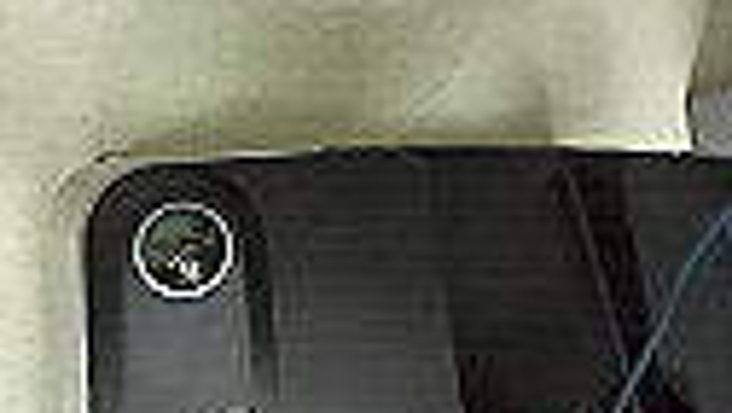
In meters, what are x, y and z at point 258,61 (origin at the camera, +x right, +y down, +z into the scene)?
(-0.128, -0.172, 0.619)

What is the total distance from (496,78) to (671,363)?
18.32 inches

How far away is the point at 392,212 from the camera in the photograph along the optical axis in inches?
13.93

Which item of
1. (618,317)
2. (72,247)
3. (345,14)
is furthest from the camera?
(345,14)

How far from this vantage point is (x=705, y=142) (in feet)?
3.075

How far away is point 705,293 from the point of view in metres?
0.479

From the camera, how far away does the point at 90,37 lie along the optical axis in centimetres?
53.8

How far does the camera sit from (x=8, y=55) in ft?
1.657

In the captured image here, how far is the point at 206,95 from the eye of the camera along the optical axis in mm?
587

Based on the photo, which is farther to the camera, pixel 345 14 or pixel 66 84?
pixel 345 14

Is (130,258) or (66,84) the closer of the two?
(130,258)

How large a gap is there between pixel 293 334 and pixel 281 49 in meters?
0.419

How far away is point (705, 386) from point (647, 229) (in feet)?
0.451

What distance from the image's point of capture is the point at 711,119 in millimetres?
924

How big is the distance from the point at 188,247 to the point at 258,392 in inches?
3.70

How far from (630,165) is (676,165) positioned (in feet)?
0.192

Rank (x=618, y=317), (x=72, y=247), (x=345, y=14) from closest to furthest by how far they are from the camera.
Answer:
1. (x=72, y=247)
2. (x=618, y=317)
3. (x=345, y=14)

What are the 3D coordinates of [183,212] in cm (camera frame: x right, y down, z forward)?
(-10.1, 0.3, 28.5)

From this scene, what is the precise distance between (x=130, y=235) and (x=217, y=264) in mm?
49

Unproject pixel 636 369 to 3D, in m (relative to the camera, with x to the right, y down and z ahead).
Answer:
(0.220, 0.133, 0.443)

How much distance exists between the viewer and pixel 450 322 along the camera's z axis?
396 mm

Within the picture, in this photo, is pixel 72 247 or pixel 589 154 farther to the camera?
pixel 589 154

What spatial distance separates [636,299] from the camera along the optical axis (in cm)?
45.0
